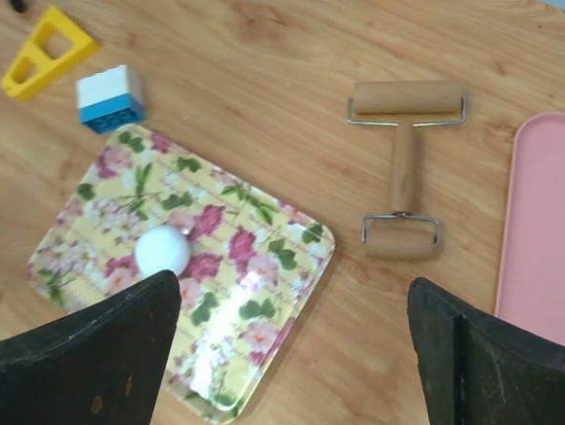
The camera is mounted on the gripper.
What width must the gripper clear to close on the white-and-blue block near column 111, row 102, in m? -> ~0.072 meters
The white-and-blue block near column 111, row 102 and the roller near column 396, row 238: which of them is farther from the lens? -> The white-and-blue block
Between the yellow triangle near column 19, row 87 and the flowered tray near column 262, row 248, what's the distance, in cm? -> ~39.3 centimeters
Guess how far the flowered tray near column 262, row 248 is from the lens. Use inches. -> ~16.8 inches
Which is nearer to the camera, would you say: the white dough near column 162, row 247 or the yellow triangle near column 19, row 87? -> The white dough
